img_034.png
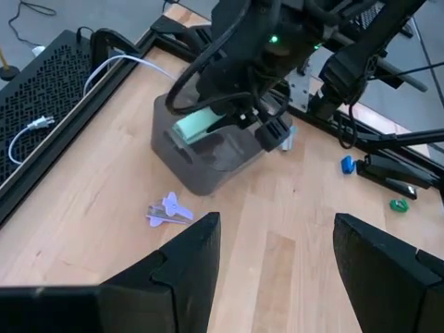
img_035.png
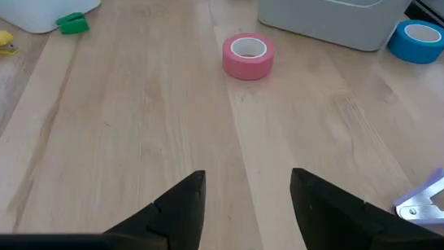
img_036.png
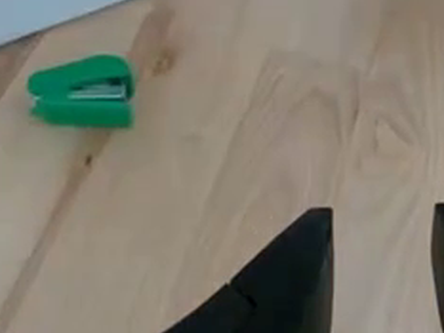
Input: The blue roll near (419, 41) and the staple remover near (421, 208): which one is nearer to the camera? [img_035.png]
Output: The staple remover.
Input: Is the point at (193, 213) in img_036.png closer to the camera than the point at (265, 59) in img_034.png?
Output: Yes.
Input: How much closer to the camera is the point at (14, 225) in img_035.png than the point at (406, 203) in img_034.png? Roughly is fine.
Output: 38 cm.
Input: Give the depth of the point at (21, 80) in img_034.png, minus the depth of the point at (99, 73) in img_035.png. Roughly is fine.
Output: 45 cm.
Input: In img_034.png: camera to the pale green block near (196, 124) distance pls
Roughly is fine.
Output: Approx. 42 cm.
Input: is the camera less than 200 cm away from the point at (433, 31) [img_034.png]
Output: No.
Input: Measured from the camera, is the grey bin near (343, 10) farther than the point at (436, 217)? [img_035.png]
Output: Yes.
